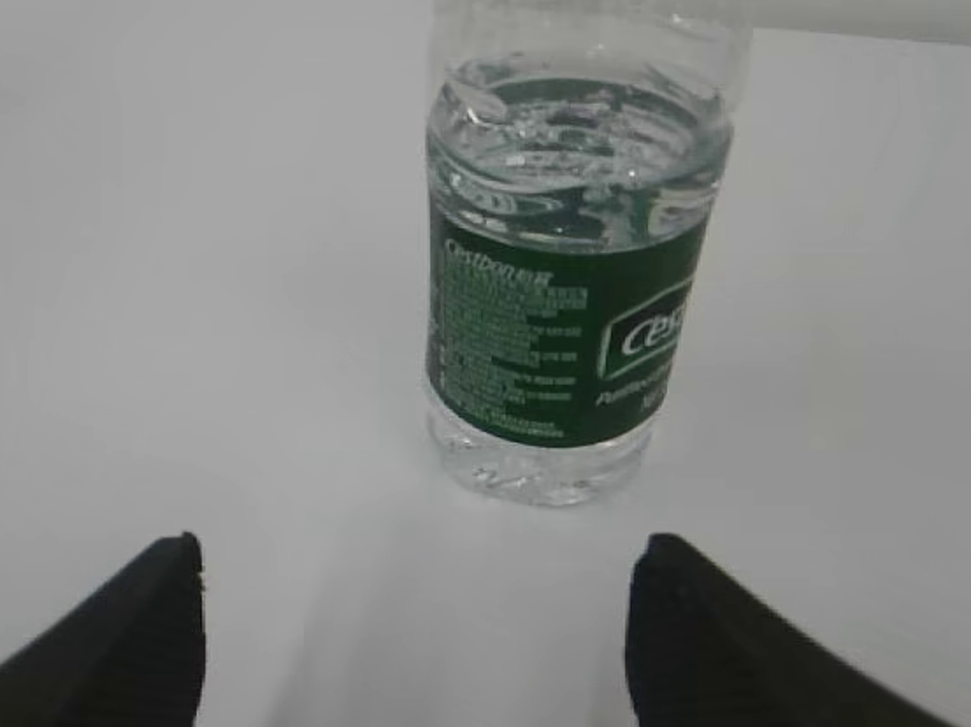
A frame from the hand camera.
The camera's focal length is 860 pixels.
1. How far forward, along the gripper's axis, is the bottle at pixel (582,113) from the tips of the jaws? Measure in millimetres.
62 millimetres
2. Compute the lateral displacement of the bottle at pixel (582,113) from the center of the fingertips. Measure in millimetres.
right by 32 millimetres
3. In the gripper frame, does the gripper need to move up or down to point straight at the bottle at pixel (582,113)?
up
